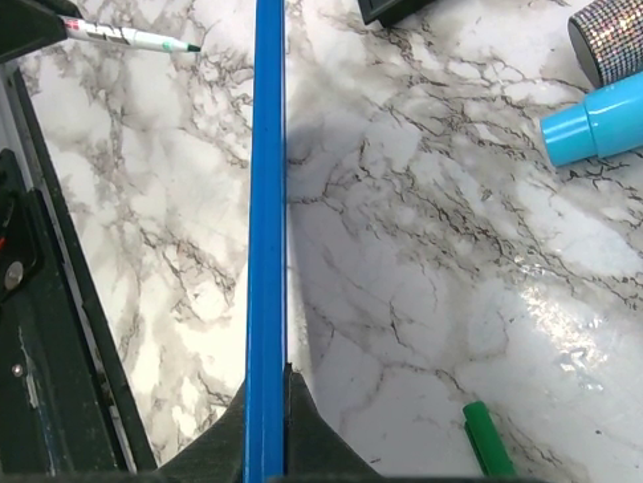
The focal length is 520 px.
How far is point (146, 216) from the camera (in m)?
0.437
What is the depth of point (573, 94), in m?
0.272
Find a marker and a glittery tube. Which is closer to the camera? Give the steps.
Marker: at (85, 31), depth ≈ 27.7 cm
Glittery tube: at (621, 33), depth ≈ 23.5 cm
Compare the depths: 23.5 < 27.7
Answer: glittery tube
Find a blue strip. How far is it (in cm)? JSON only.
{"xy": [267, 212], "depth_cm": 9.3}
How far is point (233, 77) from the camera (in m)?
0.423
